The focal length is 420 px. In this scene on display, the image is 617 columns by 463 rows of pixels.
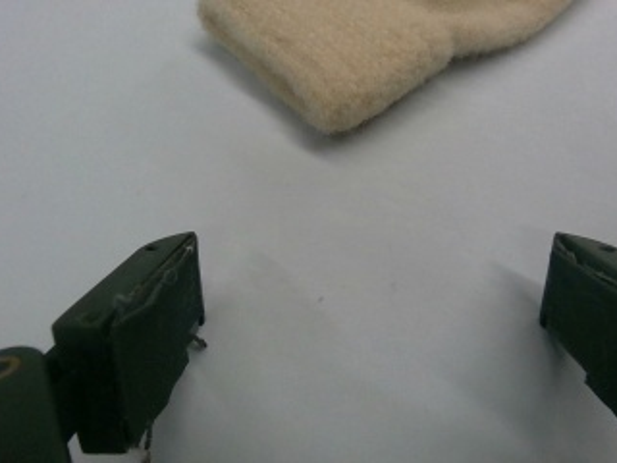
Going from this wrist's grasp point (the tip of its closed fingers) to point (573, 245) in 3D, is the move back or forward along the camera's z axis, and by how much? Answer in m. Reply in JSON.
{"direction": "back", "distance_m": 0.034}

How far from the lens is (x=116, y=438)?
63 mm

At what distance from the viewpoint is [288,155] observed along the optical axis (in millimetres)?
126

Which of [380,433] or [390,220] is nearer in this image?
[380,433]

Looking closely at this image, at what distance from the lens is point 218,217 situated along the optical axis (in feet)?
0.39

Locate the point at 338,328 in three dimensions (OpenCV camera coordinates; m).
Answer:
(0.007, 0.023, 0.101)

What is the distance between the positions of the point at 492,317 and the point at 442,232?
25mm

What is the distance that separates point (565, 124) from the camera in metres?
0.13

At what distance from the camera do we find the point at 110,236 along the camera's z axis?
117mm

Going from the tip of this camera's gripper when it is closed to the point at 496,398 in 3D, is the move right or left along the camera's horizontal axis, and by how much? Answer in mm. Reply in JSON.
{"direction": "right", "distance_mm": 26}

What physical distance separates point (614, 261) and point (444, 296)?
0.04 metres

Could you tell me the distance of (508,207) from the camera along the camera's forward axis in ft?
0.37

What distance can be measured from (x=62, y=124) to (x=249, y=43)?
65mm

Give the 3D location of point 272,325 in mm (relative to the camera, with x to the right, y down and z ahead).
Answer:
(-8, 23, 102)

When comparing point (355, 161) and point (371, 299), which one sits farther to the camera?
point (355, 161)

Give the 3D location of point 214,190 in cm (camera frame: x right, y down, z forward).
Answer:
(-2.6, -1.2, 12.2)

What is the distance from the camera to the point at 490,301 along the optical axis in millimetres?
101

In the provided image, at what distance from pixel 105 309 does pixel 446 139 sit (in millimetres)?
104

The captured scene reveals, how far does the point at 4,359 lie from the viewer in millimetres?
60

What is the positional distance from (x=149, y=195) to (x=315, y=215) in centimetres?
4.8

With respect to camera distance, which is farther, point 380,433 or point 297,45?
point 297,45

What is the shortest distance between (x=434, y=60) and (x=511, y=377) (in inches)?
3.57

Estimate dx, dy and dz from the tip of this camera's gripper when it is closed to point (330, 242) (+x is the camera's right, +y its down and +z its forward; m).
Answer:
(-0.010, -0.004, 0.000)

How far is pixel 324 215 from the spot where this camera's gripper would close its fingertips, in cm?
1.7

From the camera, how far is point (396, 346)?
0.321ft
